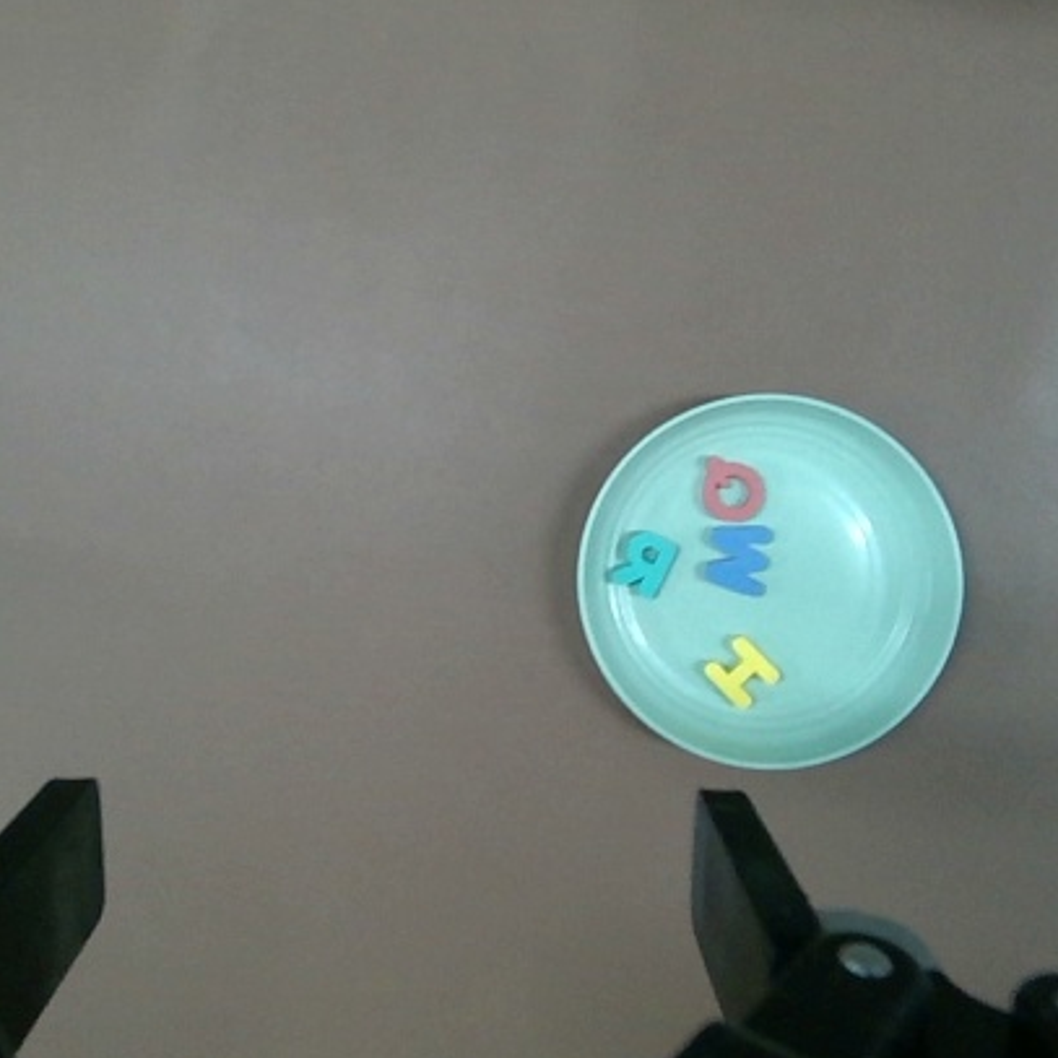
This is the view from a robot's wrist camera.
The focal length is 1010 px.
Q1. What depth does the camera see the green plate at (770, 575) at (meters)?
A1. Somewhere near 0.553 m.

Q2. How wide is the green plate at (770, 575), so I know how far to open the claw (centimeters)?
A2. Just about 20.1 cm.

